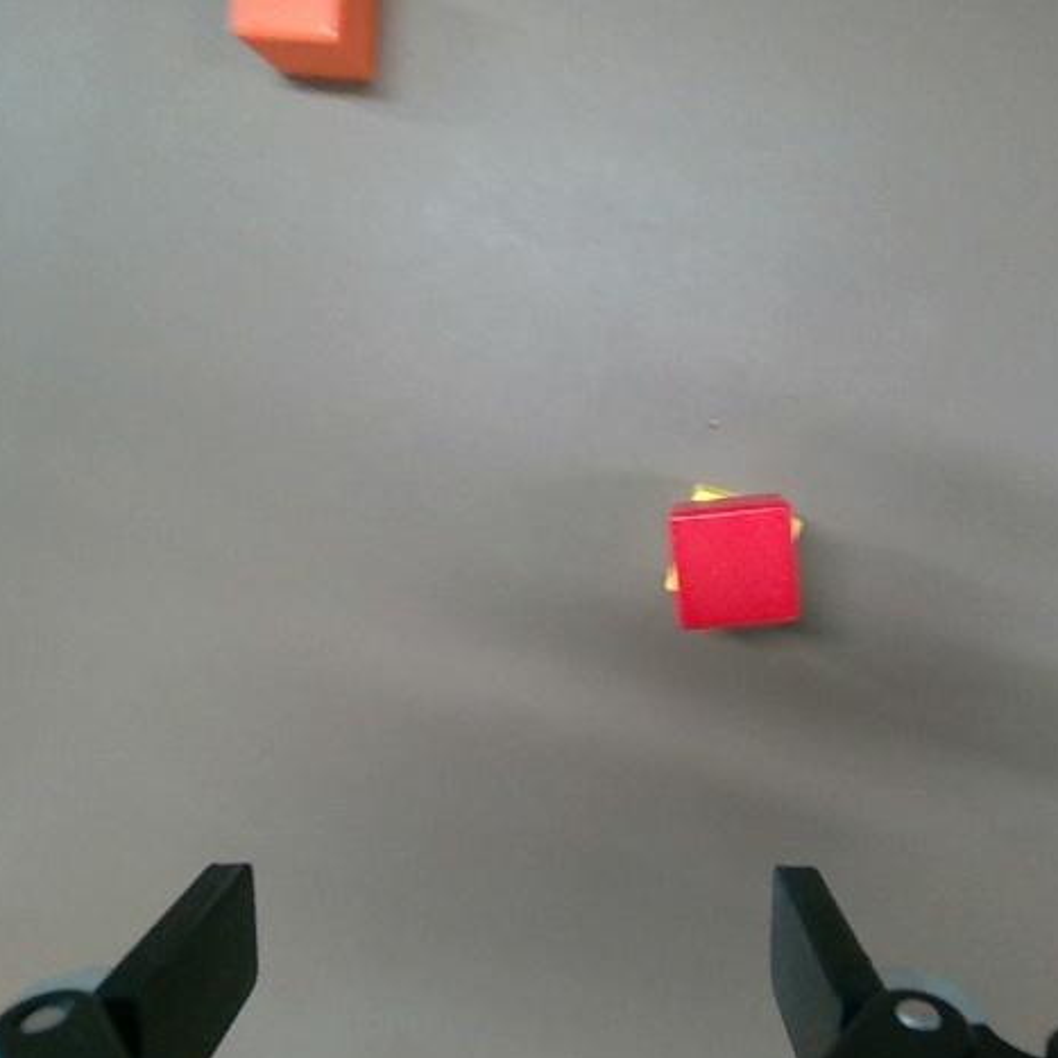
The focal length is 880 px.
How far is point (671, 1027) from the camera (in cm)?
49.9
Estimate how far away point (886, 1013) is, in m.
0.105
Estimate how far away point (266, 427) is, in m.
0.472
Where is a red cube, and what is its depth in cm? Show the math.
Location: (735, 567)
Endpoints: (675, 566), (797, 556)
Apparent span = √((797 - 675)² + (566 - 556)²) = 122 px
Physical span ≈ 4.9 cm
Distance from the camera = focal length × physical span / apparent span = 880 × 4.9 / 122 = 35.3 cm
